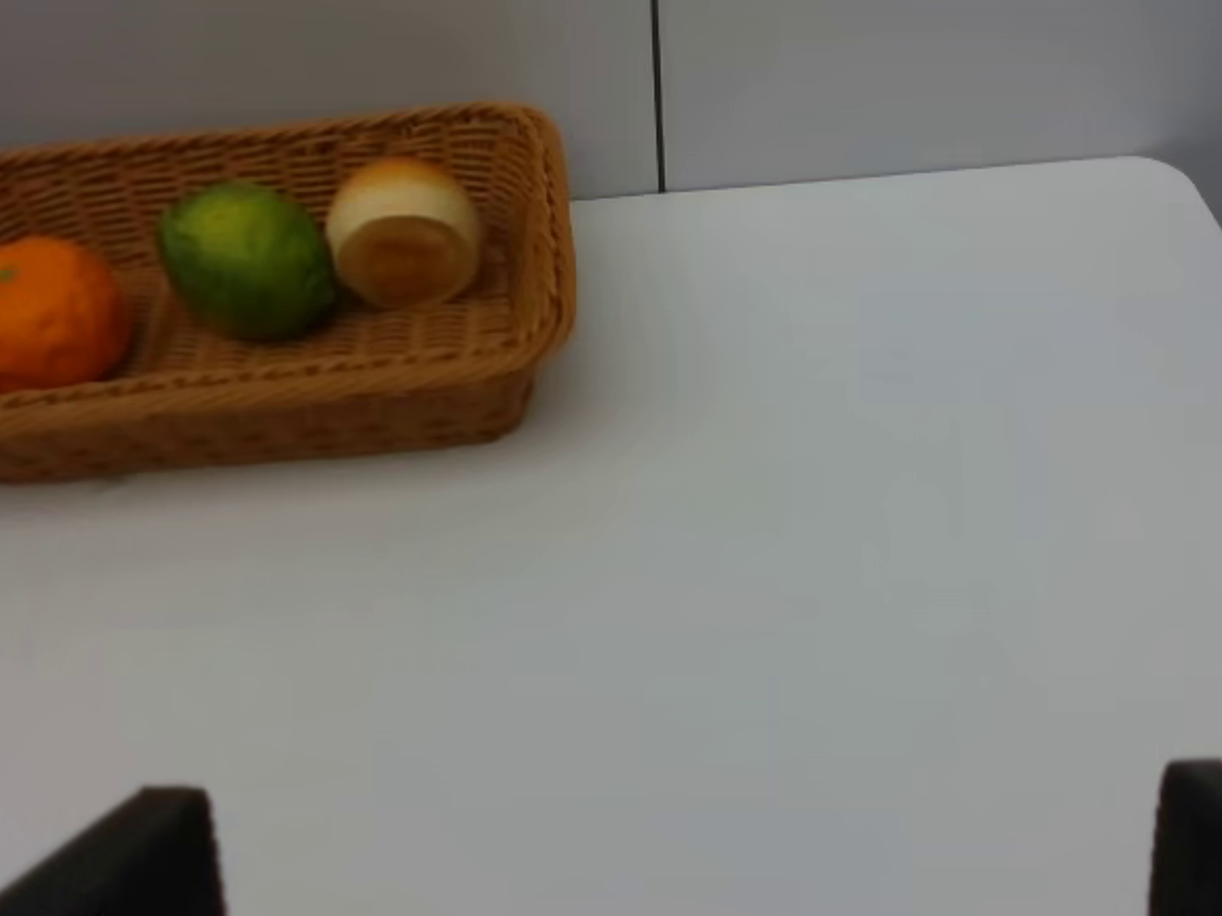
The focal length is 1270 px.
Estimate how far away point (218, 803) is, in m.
0.431
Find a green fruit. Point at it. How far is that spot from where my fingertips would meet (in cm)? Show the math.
Where the fingertips would meet: at (690, 841), depth ≈ 12.0 cm
Green fruit: at (247, 262), depth ≈ 55.4 cm
Ahead = object depth − fingertip depth = 55.4 − 12.0 = 43.4 cm
Right of the fingertips ≈ -17.5 cm
Down from the fingertips ≈ -14.0 cm
Distance = √(ahead² + right² + down²) = √(43.4² + (-17.5)² + (-14.0)²) = 48.8 cm
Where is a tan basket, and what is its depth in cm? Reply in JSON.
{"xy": [378, 380], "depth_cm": 48.6}
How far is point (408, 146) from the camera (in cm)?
62.5
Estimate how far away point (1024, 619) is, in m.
0.463
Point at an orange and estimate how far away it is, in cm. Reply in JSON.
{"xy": [49, 326], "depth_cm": 55.2}
